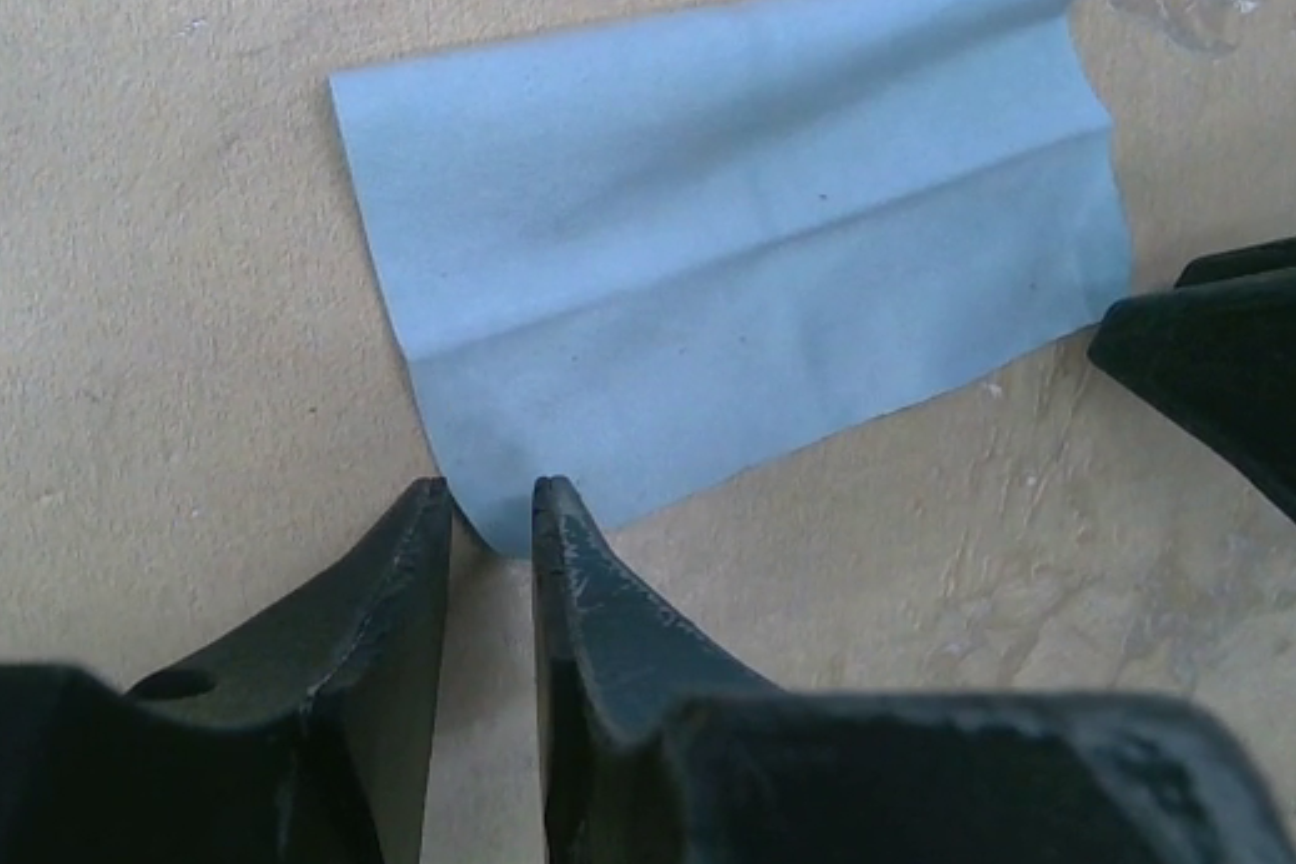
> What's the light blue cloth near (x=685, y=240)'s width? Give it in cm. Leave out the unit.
7.5
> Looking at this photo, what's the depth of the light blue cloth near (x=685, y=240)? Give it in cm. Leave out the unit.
16.1
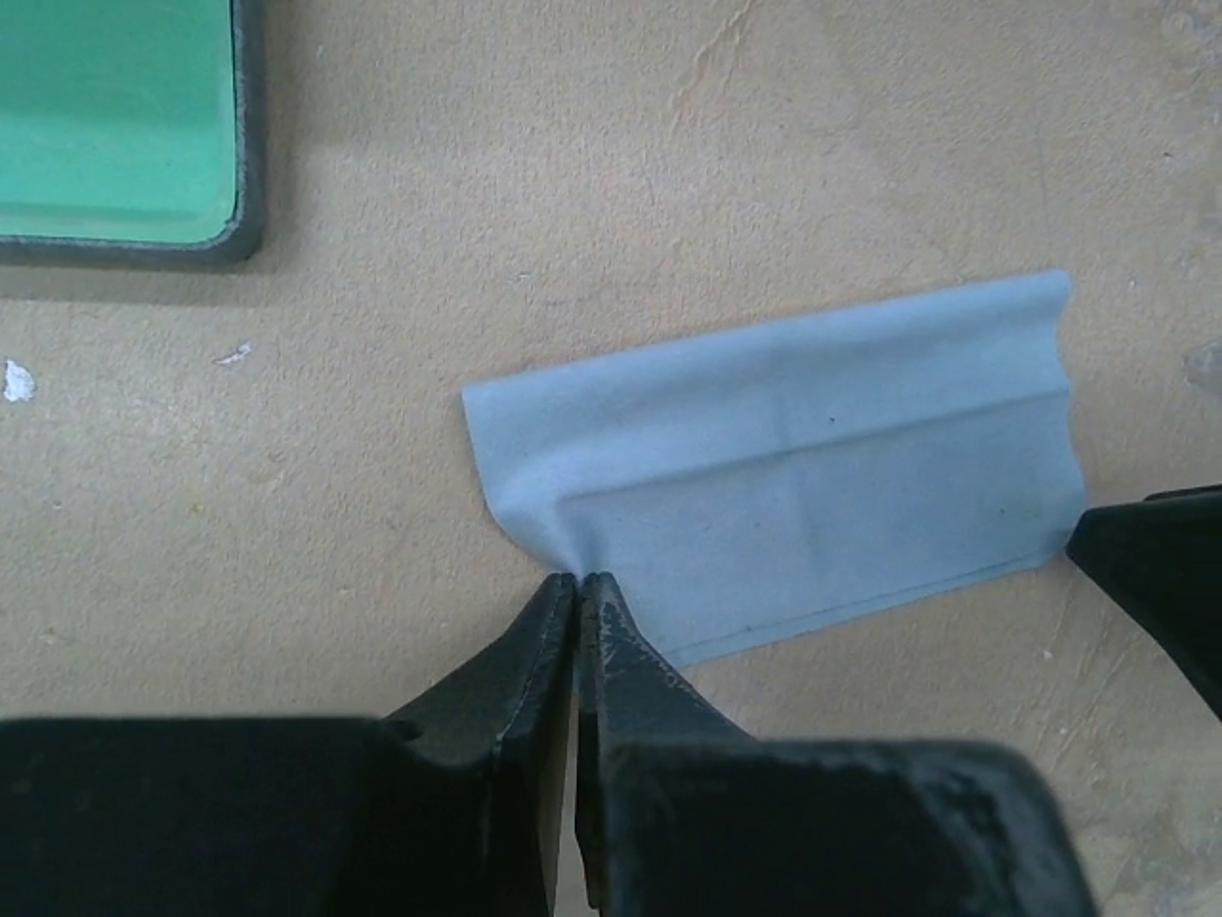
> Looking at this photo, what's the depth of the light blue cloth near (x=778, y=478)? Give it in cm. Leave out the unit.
16.1
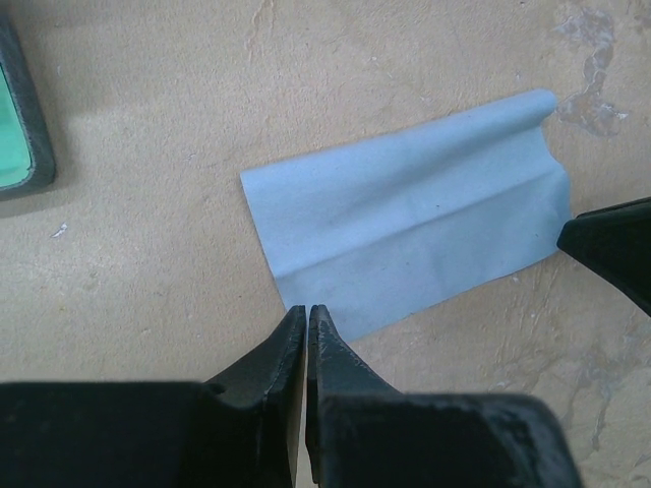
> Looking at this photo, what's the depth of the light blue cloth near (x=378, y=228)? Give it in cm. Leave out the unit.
16.8
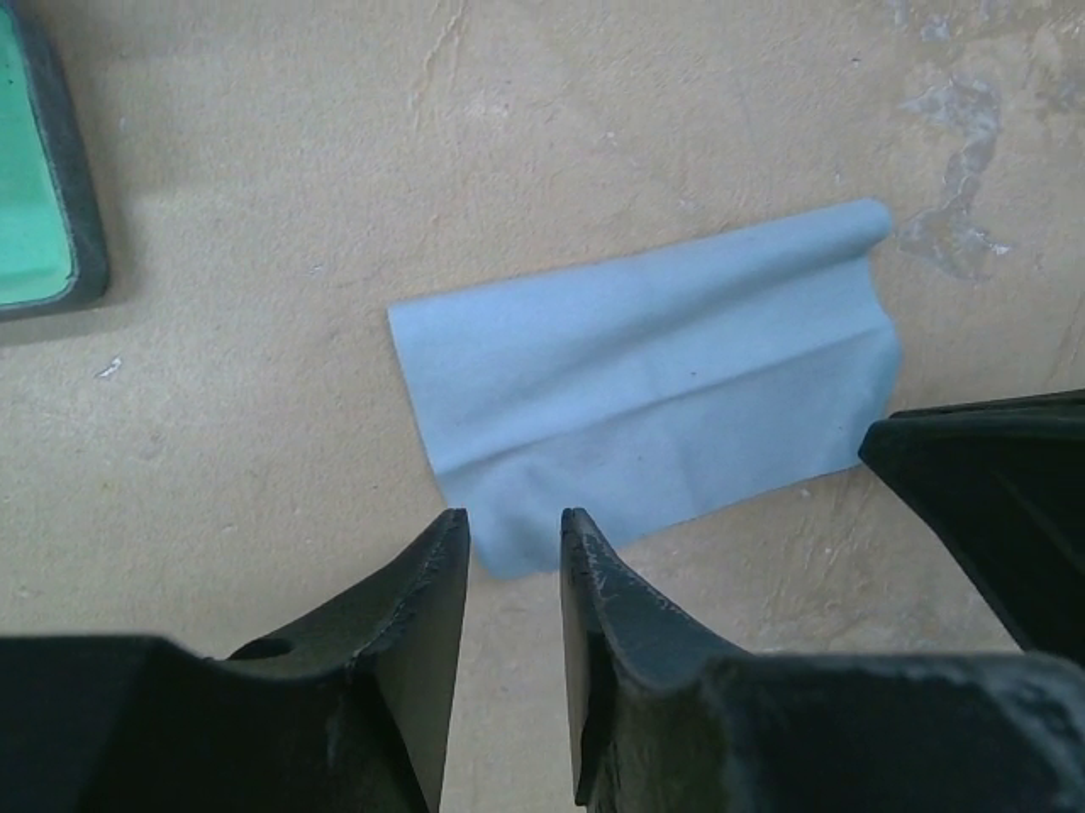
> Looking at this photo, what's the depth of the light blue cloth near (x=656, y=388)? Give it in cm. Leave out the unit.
18.4
